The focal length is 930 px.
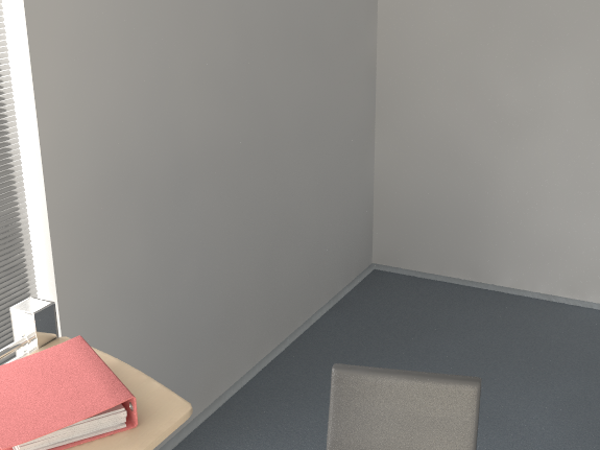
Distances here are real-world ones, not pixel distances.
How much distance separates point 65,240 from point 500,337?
9.42ft

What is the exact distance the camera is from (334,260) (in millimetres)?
5905

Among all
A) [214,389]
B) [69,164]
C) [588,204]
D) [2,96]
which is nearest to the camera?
[2,96]

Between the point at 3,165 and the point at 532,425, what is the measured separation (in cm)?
278

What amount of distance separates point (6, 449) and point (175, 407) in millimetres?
335

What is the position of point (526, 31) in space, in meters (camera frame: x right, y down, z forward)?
(1.37, -1.17, 5.52)

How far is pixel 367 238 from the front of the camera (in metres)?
6.37

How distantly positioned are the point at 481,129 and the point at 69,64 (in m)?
3.10

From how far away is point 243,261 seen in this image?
4.84 meters

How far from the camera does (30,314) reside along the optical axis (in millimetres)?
2204

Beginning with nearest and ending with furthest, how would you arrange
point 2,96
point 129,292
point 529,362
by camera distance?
point 2,96 → point 129,292 → point 529,362

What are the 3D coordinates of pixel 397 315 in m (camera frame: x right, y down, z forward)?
(0.61, 0.57, 5.77)

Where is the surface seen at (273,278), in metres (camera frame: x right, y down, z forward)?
(-0.14, 0.30, 5.18)

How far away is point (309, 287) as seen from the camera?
5.62 metres

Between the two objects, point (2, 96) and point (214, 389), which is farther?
point (214, 389)

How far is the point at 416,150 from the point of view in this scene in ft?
20.0

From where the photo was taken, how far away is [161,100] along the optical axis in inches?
157

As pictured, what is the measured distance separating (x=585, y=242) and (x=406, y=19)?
5.97 ft

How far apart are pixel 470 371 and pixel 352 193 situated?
1500mm

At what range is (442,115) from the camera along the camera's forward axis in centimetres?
593

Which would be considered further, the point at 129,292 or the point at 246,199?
the point at 246,199

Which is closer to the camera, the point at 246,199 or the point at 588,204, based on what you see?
the point at 246,199

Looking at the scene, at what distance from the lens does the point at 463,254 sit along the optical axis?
6.17 meters
